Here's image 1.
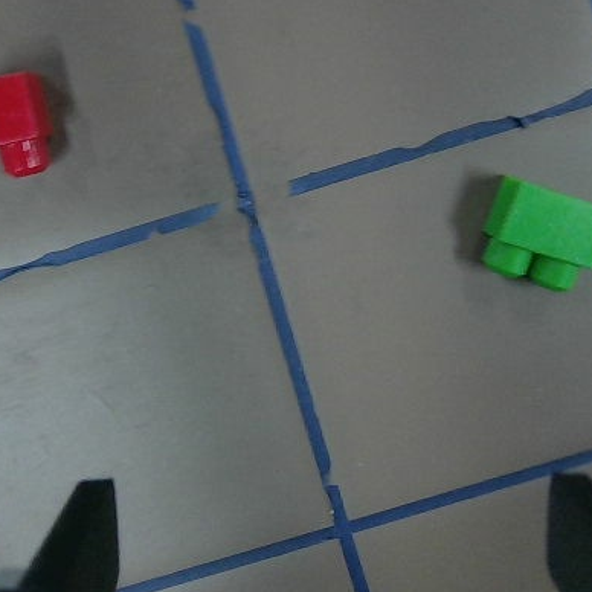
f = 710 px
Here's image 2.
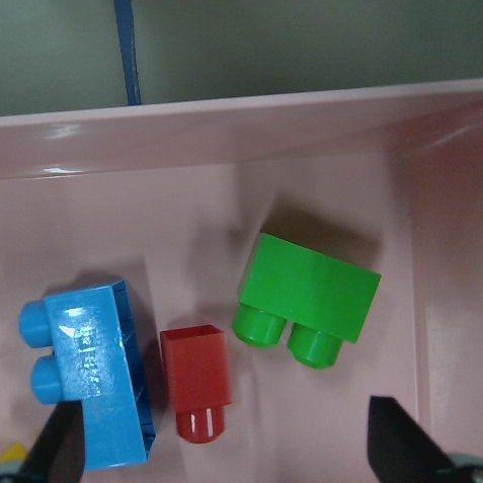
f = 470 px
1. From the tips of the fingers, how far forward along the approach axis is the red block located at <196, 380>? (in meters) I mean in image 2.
0.081 metres
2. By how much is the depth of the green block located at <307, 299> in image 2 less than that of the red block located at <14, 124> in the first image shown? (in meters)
0.162 metres
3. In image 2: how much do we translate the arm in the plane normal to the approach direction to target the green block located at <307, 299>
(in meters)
0.048 metres right; 0.019 metres up
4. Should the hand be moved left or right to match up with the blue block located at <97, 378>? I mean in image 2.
Left
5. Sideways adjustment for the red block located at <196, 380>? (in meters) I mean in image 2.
0.008 metres left
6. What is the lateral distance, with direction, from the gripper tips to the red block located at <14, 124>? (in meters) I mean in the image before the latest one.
0.160 metres left
